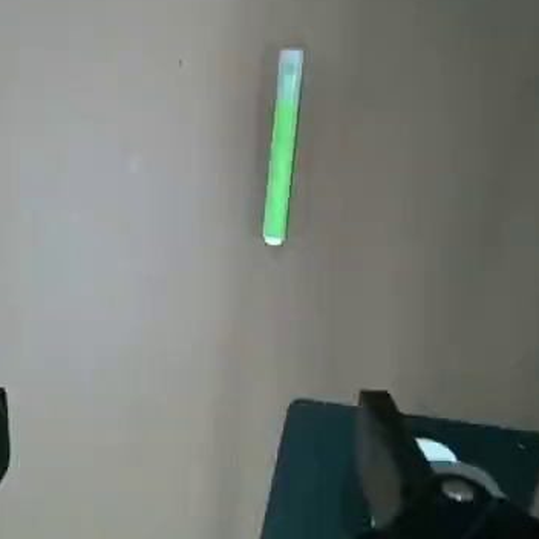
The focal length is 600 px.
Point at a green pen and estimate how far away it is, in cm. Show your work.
Position in the image: (284, 149)
Endpoints: (273, 246), (292, 47)
Span in the image = √((292 - 273)² + (246 - 47)²) = 200 px
Physical span ≈ 13.5 cm
Distance = focal length × physical span / span in the image = 600 × 13.5 / 200 = 40.5 cm
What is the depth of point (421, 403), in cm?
44.9
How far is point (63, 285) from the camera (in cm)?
43.2
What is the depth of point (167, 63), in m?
0.396
